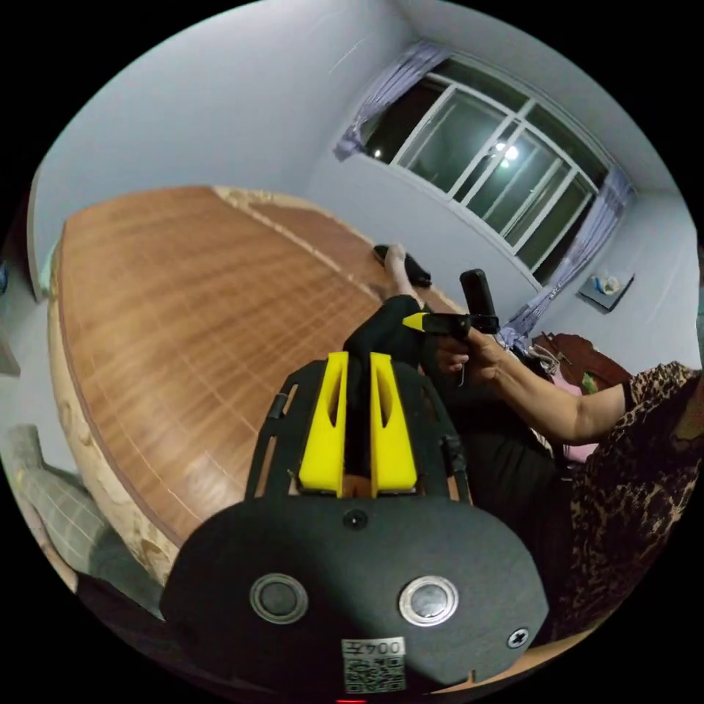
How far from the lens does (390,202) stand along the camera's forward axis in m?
1.92

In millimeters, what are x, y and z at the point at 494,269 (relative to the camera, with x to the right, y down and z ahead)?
(1542, -984, 1861)

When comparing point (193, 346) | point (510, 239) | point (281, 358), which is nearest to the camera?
point (193, 346)

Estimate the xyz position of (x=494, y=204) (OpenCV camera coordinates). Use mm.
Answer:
(1547, -1711, 1590)

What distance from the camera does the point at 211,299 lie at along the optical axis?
0.39 m

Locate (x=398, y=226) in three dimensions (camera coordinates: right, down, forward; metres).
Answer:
(0.484, -1.480, 2.015)

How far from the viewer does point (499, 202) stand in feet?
5.09

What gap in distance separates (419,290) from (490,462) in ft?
3.45

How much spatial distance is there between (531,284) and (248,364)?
2750 millimetres

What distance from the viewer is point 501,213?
160.9cm

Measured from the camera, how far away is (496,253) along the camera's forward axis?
1780mm

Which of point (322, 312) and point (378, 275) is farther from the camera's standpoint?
point (378, 275)

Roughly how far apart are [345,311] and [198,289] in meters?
0.41

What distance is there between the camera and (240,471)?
0.23 m

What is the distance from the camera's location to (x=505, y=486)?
1.204 ft

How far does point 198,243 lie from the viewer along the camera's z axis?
1.549ft

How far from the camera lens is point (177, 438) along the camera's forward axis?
209 mm

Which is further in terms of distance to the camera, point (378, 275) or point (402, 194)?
point (402, 194)

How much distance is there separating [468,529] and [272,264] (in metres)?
0.71

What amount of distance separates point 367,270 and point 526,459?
965 mm

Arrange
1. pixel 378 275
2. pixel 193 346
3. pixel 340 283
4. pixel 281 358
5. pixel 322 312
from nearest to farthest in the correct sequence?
pixel 193 346, pixel 281 358, pixel 322 312, pixel 340 283, pixel 378 275

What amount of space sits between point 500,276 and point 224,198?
8.433 ft

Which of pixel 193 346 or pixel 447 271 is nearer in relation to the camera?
pixel 193 346
